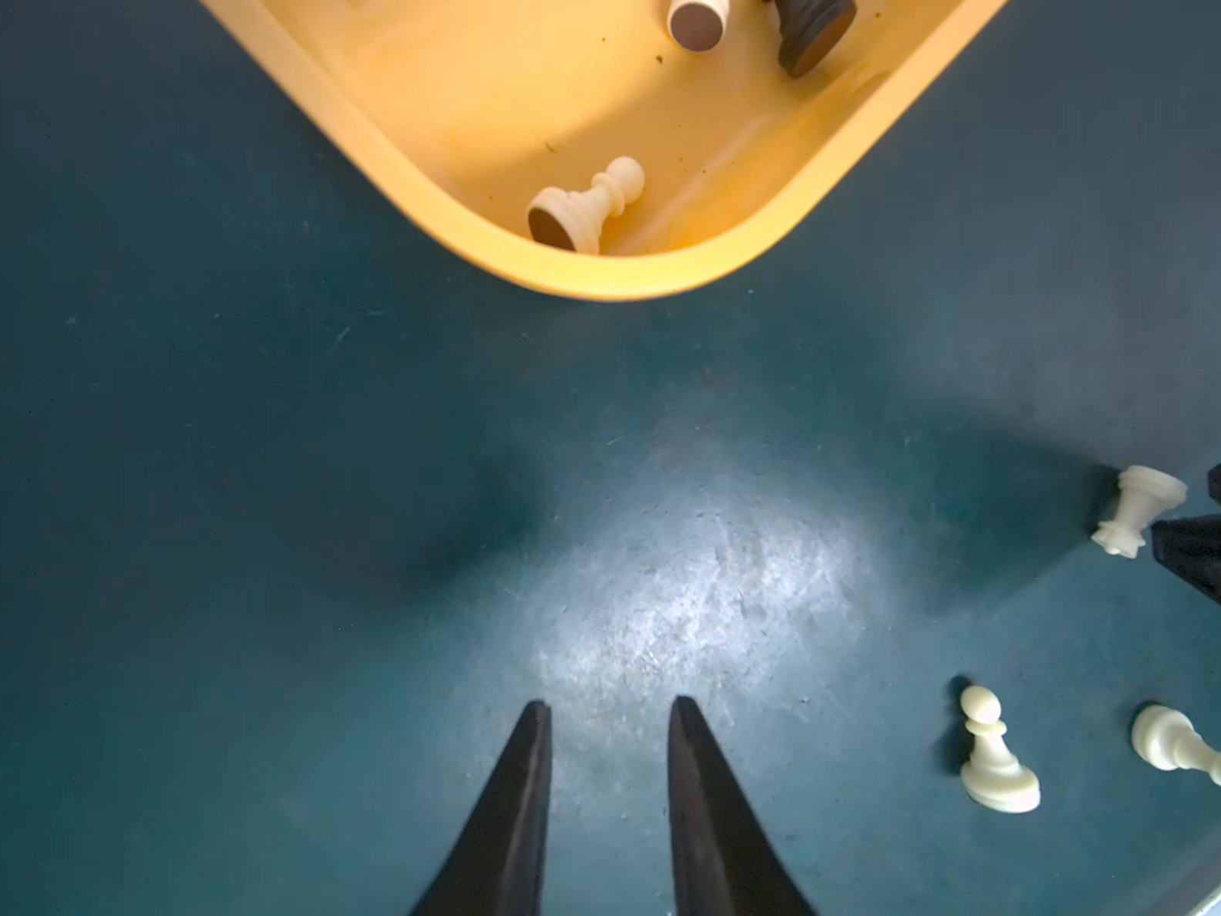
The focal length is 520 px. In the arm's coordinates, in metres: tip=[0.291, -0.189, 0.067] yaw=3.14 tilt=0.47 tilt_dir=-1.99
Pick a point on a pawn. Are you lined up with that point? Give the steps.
Pawn: pixel (1001, 784)
Spot straight below the gripper: (571, 624)
Error right in the picture ≈ 0.138 m
Error up in the picture ≈ -0.055 m
Picture right, in the arm's axes = (cos(yaw), sin(yaw)) = (cos(3.14), sin(3.14)) = (-1.000, 0.002)
Picture up, in the arm's axes = (-sin(yaw), cos(yaw)) = (-0.002, -1.000)
Move = error right × picture right + error up × picture up = 0.138 × (-1.000, 0.002) + (-0.055) × (-0.002, -1.000) = (-0.138, 0.055) m
Target = tip + move = (0.291, -0.189) + (-0.138, 0.055) = (0.153, -0.134) m
Length of the move = √((-0.138)² + 0.055²) = 0.149 m
Lined up (within 0.02 m)? 0.149 ≥ 0.02, so no
